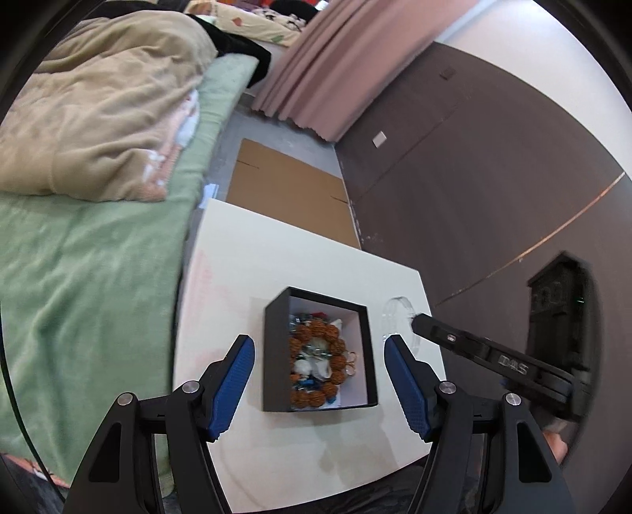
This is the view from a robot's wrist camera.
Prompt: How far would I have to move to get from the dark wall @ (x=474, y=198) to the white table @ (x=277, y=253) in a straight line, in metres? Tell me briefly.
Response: roughly 0.791 meters

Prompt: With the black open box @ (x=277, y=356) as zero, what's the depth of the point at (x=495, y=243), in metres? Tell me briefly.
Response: Depth difference is 0.428 meters.

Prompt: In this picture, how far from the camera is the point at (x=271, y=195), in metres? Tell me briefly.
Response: About 1.045 meters.

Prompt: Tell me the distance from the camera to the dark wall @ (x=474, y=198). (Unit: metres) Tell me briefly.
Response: Close to 0.725 meters.

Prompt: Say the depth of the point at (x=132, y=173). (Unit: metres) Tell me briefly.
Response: The depth is 0.209 meters.

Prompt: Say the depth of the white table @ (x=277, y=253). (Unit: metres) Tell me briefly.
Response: The camera is 0.316 meters from the white table @ (x=277, y=253).

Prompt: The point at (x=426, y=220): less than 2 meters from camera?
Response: yes

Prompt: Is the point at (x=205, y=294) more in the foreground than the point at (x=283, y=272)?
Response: yes

